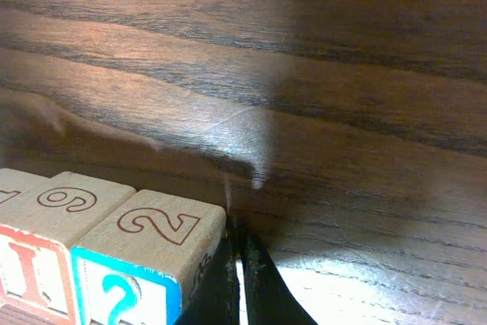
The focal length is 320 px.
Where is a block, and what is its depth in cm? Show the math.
Position in the image: (140, 256)
Endpoints: (72, 257), (210, 257)
Apparent span = 210 − 72 = 138 px
Physical span ≈ 3.3 cm
Distance = focal length × physical span ÷ apparent span = 320 × 3.3 ÷ 138 = 7.7 cm
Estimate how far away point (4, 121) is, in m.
0.112
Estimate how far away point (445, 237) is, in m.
0.077
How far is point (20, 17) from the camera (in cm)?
9.5
